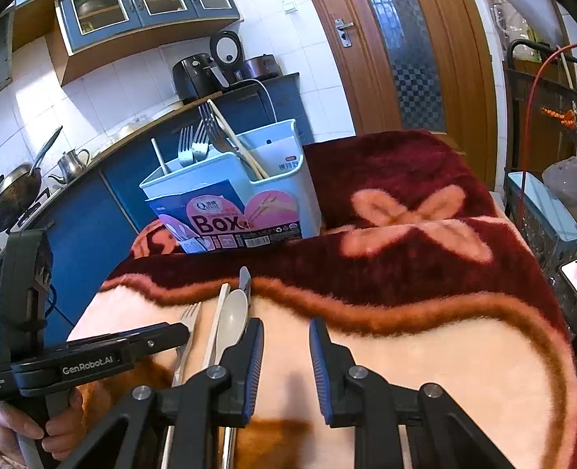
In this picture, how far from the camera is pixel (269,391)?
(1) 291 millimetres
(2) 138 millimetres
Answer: 2
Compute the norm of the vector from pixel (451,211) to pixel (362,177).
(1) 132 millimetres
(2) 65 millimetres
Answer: 1
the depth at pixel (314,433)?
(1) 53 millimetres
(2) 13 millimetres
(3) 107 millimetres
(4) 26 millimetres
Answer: 3
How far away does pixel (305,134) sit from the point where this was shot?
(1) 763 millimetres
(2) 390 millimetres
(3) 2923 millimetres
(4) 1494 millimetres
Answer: 4
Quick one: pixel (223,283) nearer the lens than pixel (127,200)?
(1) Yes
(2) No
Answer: 1
